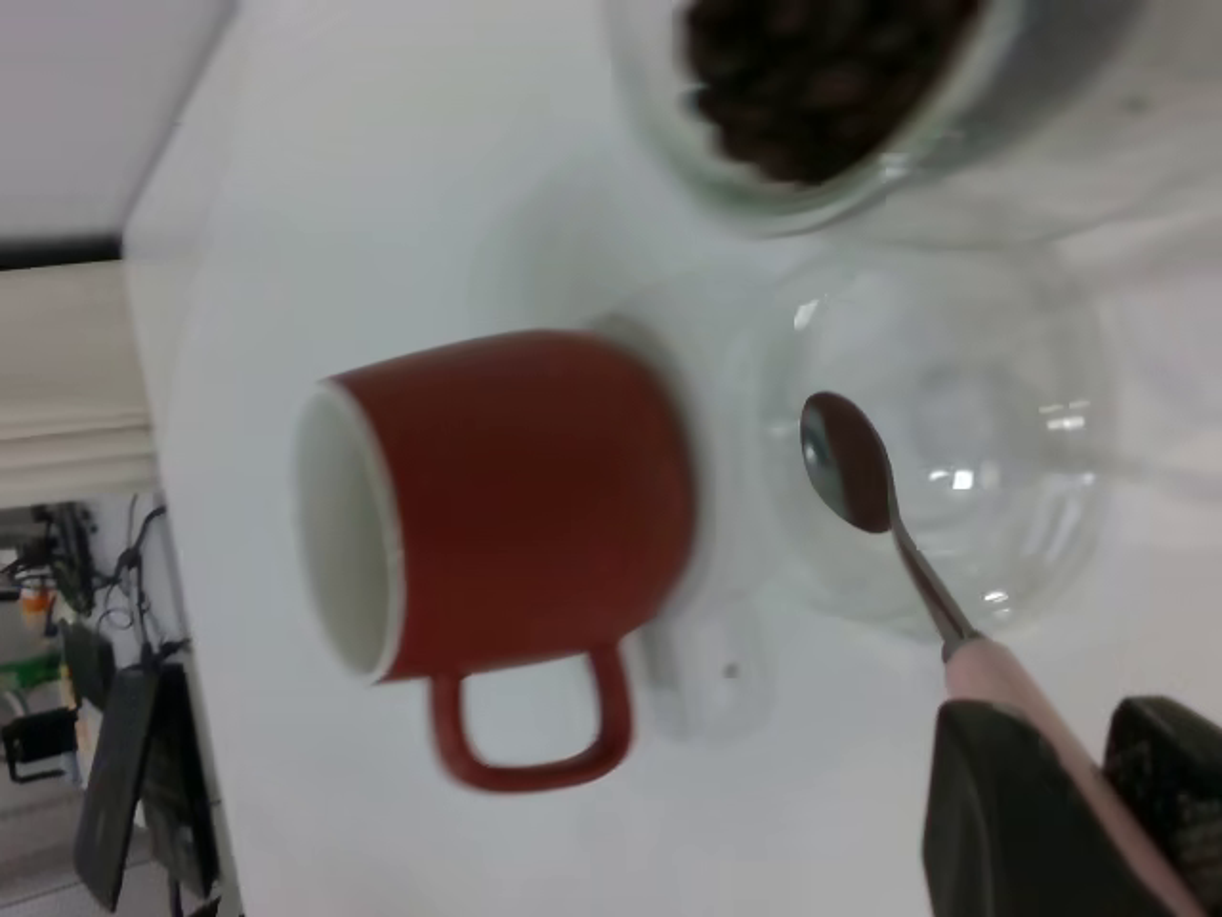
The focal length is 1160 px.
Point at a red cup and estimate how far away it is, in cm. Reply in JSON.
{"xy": [518, 507], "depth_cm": 28.3}
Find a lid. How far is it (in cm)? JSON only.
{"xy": [955, 461], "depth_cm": 24.1}
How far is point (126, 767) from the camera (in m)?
1.295
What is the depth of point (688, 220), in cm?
30.5
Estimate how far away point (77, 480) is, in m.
0.887
